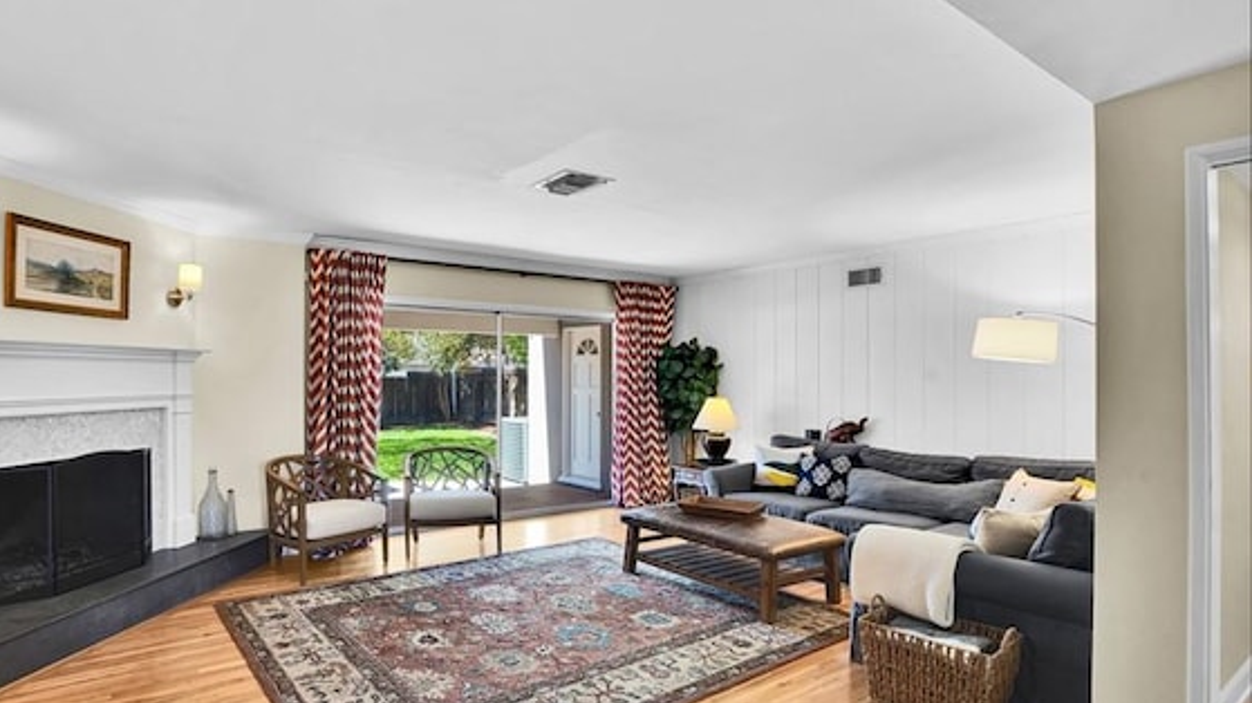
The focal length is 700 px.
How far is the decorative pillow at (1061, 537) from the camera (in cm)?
261.1
